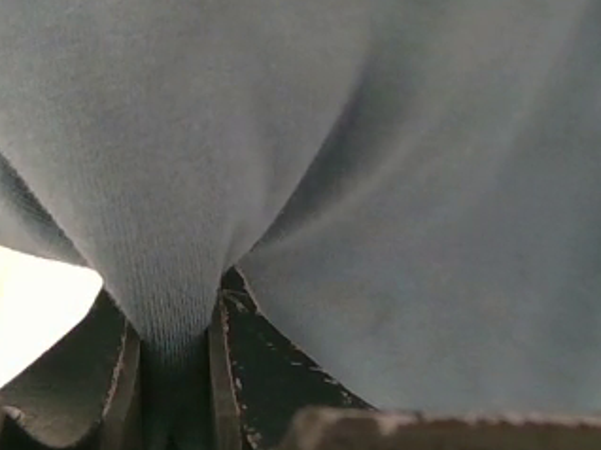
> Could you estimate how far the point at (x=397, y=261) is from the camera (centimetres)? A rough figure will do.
about 17 cm
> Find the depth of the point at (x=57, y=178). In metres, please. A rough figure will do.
about 0.10 m
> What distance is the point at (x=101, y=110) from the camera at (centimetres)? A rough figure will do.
about 10 cm
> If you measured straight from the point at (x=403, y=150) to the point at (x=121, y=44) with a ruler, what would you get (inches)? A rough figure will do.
about 3 in
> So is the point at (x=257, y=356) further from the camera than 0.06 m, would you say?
yes
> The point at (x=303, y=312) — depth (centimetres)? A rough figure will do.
about 16 cm
